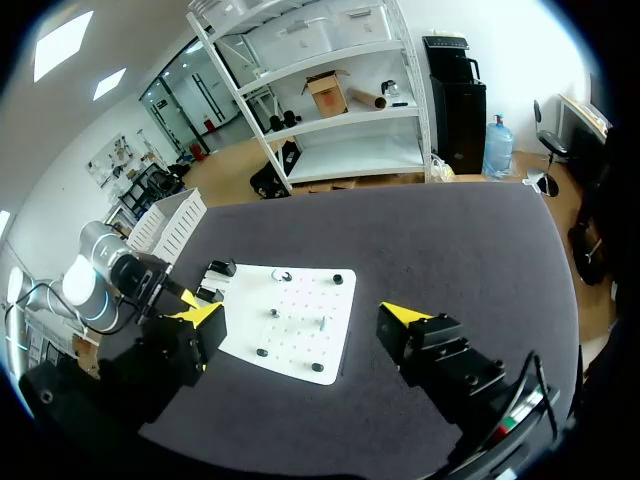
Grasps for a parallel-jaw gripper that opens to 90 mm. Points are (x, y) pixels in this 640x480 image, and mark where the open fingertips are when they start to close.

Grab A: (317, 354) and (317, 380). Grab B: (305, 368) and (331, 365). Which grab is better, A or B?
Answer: A

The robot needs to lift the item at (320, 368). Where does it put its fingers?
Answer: [[315, 379], [321, 355]]

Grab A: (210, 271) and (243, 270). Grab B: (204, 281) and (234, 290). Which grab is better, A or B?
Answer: A

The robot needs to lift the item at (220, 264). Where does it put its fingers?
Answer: [[222, 284], [230, 257]]

